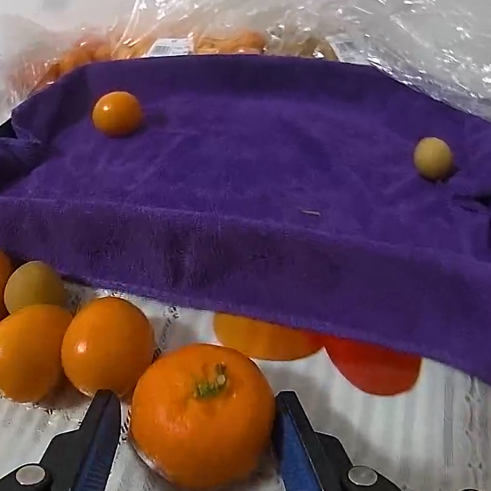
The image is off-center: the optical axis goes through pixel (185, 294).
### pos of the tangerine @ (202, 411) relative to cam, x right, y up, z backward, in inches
(0.1, -1.1, -3.9)

